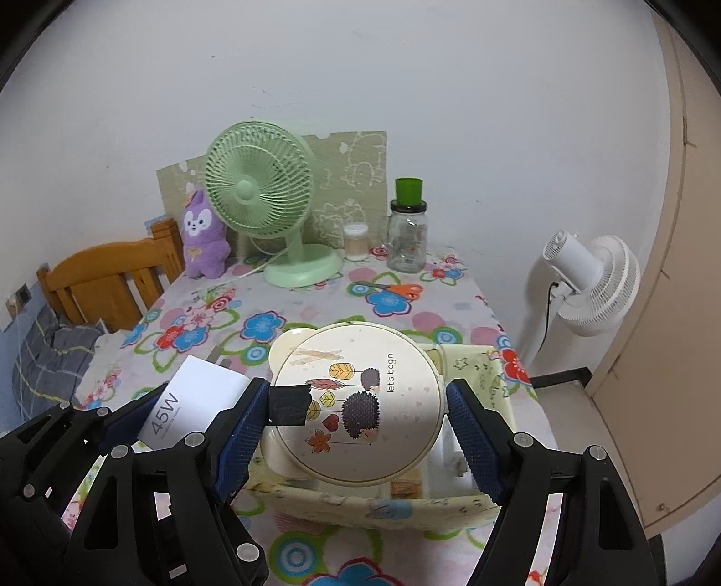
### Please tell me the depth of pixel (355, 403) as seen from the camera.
From the lens, pixel (355, 403) is about 11 cm away.

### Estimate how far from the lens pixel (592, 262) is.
The camera sees pixel (592, 262) at a depth of 51 cm.

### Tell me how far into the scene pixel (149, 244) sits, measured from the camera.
Measured from the camera, pixel (149, 244) is 62 cm away.

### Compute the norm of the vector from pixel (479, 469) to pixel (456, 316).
From pixel (479, 469) to pixel (456, 316) it is 39 cm.

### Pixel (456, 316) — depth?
Measured from the camera, pixel (456, 316) is 44 cm away.

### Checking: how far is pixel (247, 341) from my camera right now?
Pixel (247, 341) sits 42 cm from the camera.

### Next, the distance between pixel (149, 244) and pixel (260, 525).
Going straight from pixel (149, 244) to pixel (260, 525) covers 75 cm.

